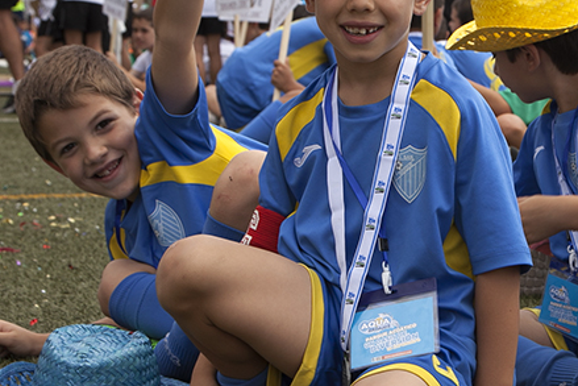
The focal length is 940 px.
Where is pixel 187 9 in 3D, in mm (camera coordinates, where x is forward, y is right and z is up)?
(2148, -230, 416)

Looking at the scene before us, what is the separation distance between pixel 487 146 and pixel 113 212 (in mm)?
1288

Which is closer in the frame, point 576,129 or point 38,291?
point 576,129

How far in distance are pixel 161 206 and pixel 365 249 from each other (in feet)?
2.77

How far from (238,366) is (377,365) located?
0.29 metres

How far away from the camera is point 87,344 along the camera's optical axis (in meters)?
2.11

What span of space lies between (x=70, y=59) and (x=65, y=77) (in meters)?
0.08

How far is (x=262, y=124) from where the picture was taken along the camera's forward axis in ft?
11.7

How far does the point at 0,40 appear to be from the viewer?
25.8 feet

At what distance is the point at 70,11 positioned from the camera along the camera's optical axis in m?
8.59

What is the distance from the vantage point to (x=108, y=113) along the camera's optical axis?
95.3 inches

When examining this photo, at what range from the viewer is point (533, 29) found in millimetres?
2292

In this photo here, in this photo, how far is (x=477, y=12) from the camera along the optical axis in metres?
2.44

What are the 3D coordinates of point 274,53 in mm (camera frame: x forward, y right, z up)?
(4603, -70, 684)

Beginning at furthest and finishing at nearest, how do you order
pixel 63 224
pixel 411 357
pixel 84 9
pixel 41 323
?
pixel 84 9 → pixel 63 224 → pixel 41 323 → pixel 411 357

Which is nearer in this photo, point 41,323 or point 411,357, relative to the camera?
point 411,357

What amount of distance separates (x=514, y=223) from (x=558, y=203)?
0.45m

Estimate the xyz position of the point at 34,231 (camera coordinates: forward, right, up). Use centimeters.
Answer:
(416, -110, -17)

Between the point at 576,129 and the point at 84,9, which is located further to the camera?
the point at 84,9

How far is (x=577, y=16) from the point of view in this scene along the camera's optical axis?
2302 millimetres

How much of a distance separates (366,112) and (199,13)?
0.56 meters

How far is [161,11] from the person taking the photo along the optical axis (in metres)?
2.17

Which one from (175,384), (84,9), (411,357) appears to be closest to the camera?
(411,357)
